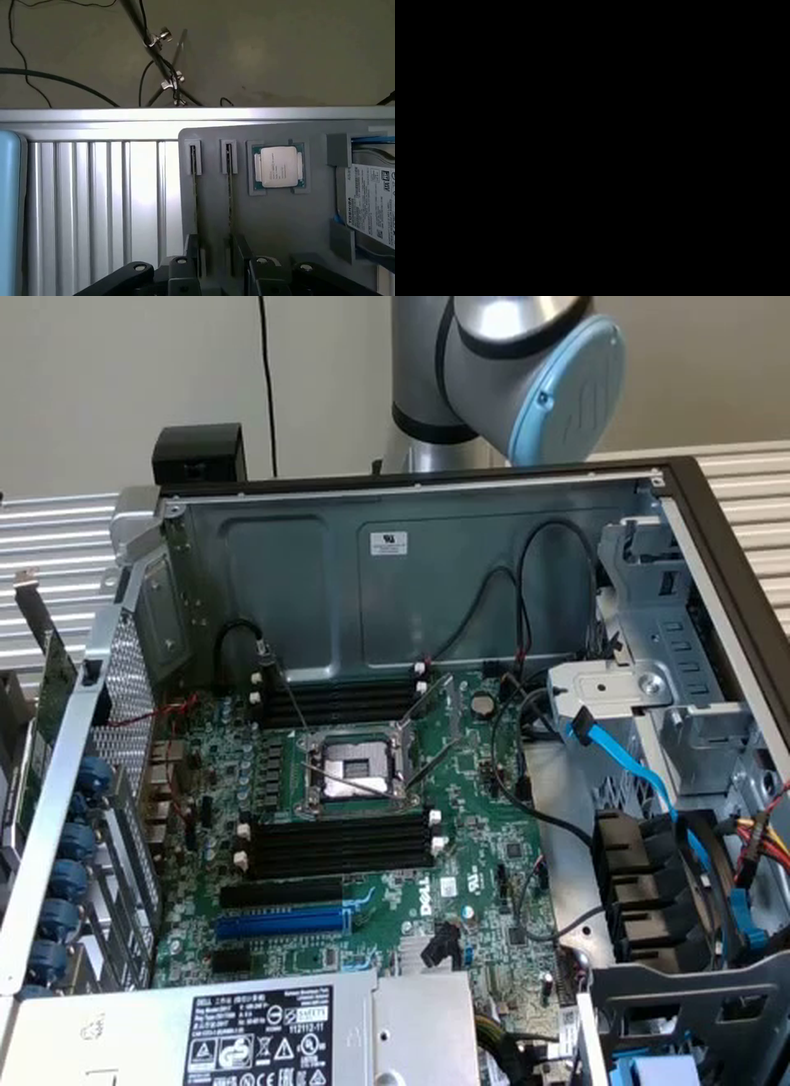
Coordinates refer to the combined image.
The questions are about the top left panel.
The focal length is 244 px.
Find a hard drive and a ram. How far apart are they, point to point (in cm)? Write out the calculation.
Hard drive: pixel (370, 204), depth ≈ 20.5 cm
Ram: pixel (229, 186), depth ≈ 25.7 cm
Offset in the image plane ≈ 11.4 cm
Depth offset = 25.7 − 20.5 = 5.2 cm
Straight-line distance = √(offset in the image plane² + depth offset²) = √(11.4² + 5.2²) = 12.5 cm
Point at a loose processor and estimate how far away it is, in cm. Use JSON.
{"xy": [279, 167], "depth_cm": 25.1}
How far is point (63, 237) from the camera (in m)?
0.28
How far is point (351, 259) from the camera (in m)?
0.23
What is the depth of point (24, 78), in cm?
114.6
